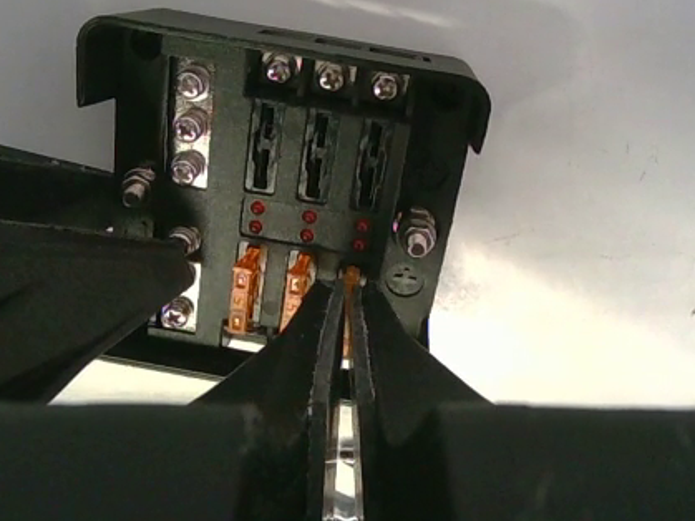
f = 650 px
### I need to know: is the point at column 637, row 32 over 3.3 inches from the camera?
1) Yes
2) No
1

### i need the depth for the point at column 583, row 189
1) 6.7 inches
2) 14.0 inches
3) 20.4 inches
4) 9.7 inches
1

### Guess how far the point at column 179, row 34 is from the lens.
1) 7.4 inches
2) 5.1 inches
2

### Quick one: depth of the point at column 161, row 379?
1) 12.4 inches
2) 8.2 inches
2

### Between the point at column 425, row 145 and the point at column 334, row 304, what's closest to the camera?
1) the point at column 425, row 145
2) the point at column 334, row 304
2

### Tell me the distance between the point at column 209, row 4 and the point at column 583, row 189.
1) 6.8 inches
2) 4.2 inches
2

